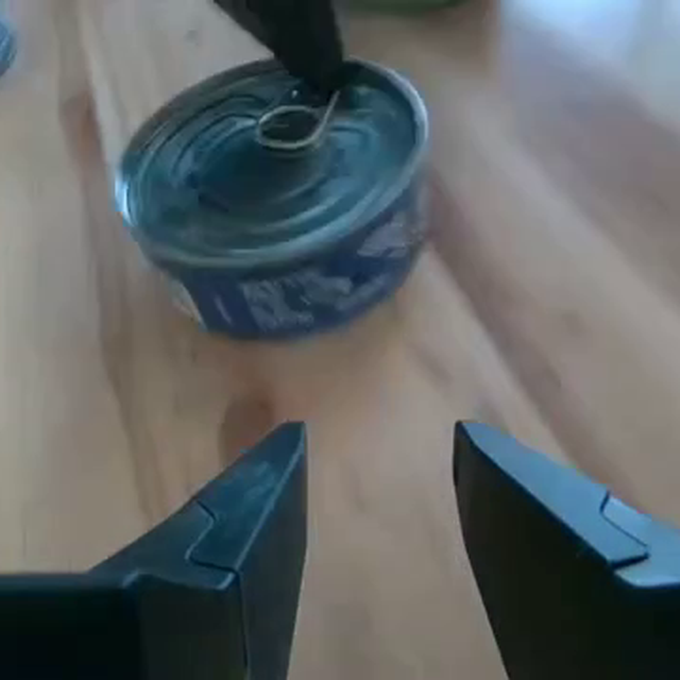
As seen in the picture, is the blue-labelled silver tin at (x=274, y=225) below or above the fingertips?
above
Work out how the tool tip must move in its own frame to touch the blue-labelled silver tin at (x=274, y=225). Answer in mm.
left 24, up 30 and forward 52
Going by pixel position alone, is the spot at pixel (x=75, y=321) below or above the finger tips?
above
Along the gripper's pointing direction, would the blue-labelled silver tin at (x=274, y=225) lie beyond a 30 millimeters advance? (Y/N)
Y
